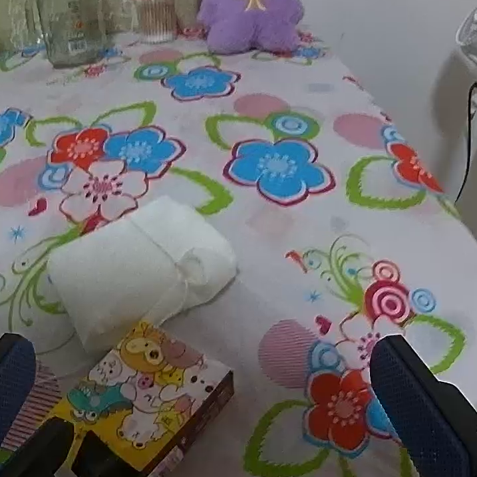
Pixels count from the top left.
Operator: Which image half, right or left, should the arm drop a lid in so it shares a side with the soft white fabric pouch?
A: left
B: right
Robot: A: left
Operator: Which image direction, right or left, takes a centred tool toward the soft white fabric pouch?
A: left
B: right
Robot: A: left
